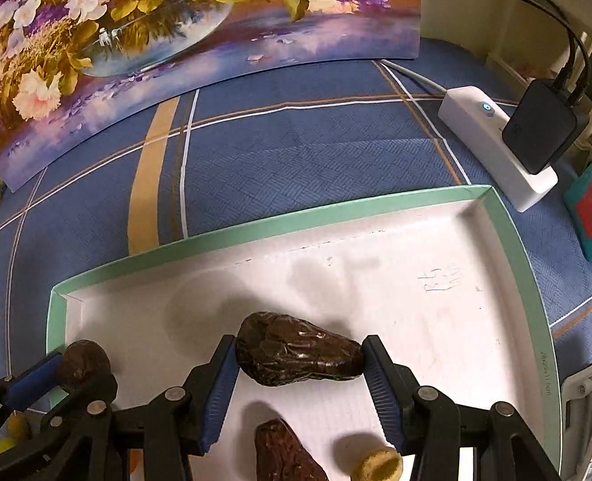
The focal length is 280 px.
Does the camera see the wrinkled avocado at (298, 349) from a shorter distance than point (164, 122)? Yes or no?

Yes

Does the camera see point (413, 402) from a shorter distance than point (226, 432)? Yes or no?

Yes

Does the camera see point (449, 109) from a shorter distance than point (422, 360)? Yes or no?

No

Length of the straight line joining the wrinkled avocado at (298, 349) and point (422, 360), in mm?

70

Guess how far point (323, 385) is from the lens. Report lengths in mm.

120

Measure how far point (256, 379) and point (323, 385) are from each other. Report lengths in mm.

38

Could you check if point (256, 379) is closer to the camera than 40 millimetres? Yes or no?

No

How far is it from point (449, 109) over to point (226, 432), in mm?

275

